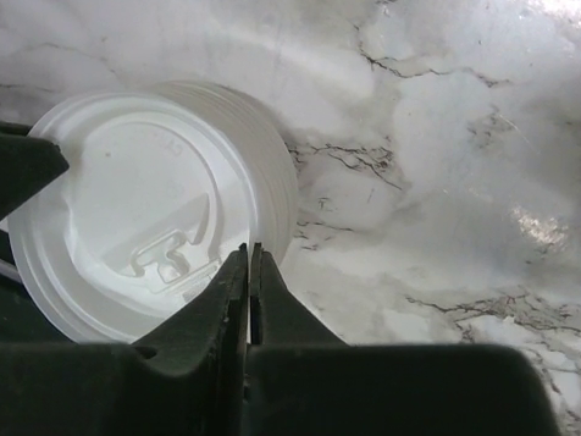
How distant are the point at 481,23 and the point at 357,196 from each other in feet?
0.259

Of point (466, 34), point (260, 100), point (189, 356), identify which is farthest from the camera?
point (260, 100)

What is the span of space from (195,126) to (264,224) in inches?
1.59

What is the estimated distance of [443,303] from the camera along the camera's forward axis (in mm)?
217

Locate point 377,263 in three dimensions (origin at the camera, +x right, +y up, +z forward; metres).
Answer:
(0.038, -0.020, 0.214)

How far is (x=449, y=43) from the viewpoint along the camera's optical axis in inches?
6.84

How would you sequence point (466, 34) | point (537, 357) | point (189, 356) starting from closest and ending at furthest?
point (189, 356) < point (466, 34) < point (537, 357)

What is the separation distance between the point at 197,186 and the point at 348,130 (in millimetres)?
67

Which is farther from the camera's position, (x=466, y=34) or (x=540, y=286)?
(x=540, y=286)

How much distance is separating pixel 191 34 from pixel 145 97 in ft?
0.149

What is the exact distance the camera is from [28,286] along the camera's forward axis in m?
0.173

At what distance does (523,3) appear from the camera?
16.5cm

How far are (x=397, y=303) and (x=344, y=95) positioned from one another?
9.7 centimetres

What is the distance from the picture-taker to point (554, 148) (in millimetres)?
183

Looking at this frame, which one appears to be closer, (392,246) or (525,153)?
(525,153)

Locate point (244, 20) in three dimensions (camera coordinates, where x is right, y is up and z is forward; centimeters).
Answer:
(-1.8, 7.6, 18.1)

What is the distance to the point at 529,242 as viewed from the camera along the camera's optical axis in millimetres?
199

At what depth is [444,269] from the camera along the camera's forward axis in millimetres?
210

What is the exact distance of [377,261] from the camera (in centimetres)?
21.4

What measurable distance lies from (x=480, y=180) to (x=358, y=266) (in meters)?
0.063

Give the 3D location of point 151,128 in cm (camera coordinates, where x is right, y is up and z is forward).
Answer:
(-4.7, 3.0, 16.0)

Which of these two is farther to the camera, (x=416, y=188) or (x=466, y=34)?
(x=416, y=188)

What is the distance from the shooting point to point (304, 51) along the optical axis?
182 mm
